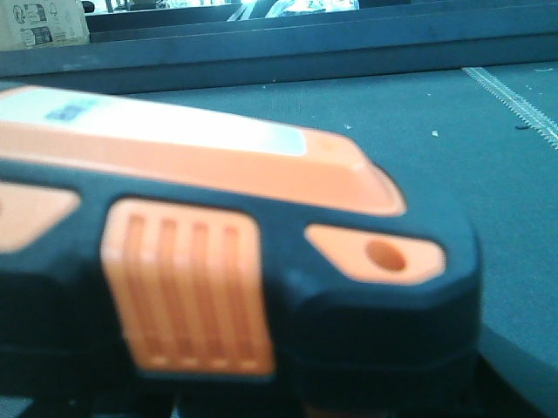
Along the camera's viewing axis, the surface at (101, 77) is 67.0 centimeters out.
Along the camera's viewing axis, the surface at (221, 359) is 6.5 centimeters out.
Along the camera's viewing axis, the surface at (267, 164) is 7.6 centimeters out.
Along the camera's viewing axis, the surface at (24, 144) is 6.8 centimeters out.
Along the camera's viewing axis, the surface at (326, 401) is 6.4 centimeters out.
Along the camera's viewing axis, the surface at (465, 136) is 46.5 centimeters out.
